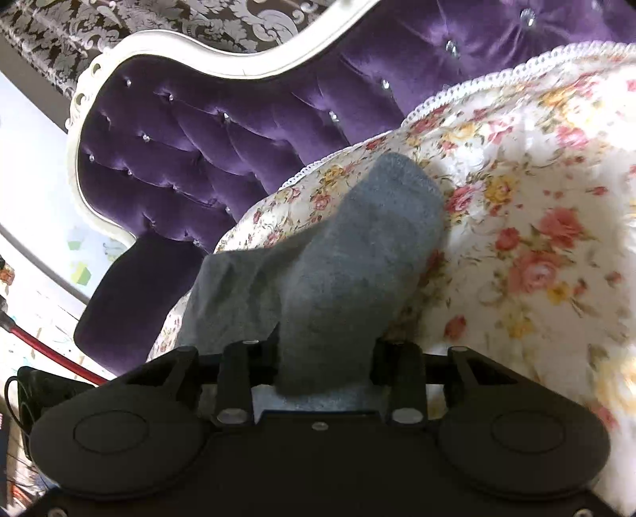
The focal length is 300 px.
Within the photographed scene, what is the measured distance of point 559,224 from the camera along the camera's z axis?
0.347ft

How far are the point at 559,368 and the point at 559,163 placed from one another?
111 mm

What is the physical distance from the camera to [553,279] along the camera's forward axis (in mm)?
97

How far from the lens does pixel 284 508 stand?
34mm

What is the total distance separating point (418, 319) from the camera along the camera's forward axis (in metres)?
0.141

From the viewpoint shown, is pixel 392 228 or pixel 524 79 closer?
pixel 392 228

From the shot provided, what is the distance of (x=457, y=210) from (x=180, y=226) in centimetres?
56.8

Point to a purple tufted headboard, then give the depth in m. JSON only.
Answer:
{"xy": [198, 139], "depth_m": 0.467}

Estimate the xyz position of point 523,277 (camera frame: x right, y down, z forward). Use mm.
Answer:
(88, 6, 110)

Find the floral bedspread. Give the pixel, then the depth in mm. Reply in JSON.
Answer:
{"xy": [536, 238], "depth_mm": 113}

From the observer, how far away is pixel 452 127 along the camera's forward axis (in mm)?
215

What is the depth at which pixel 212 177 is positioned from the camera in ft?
1.701

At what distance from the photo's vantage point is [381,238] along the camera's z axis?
0.435ft

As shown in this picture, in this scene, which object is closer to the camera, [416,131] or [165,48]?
[416,131]

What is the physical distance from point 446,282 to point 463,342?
0.034 metres

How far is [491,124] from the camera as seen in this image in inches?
7.01

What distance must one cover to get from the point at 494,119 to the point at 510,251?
0.126 metres

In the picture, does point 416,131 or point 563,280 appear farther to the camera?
point 416,131

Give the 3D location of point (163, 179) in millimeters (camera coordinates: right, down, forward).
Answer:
(-321, -169, 523)
